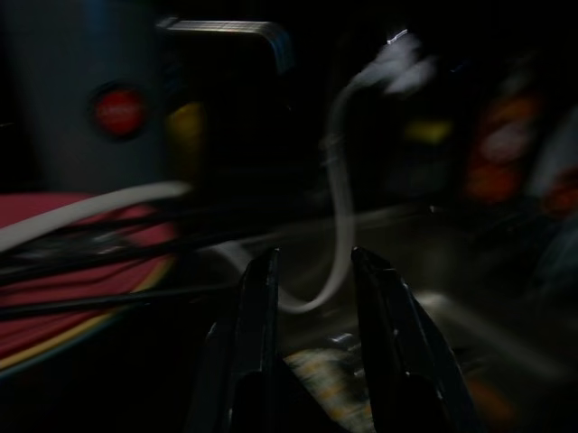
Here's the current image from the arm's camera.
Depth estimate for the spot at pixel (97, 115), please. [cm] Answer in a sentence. From the viewpoint of this photo, the spot at pixel (97, 115) is 29.0 centimeters away.
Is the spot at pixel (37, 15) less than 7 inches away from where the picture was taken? no
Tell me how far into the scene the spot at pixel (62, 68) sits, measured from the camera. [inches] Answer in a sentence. From the lens, the spot at pixel (62, 68) is about 10.7 inches away.
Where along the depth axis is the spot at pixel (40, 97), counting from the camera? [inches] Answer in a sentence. Looking through the camera, the spot at pixel (40, 97) is about 11.2 inches away.
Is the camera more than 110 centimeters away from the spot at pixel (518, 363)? no
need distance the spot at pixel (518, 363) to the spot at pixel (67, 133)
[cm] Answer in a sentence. Taking depth into account, the spot at pixel (518, 363) and the spot at pixel (67, 133) are 68.4 centimeters apart.
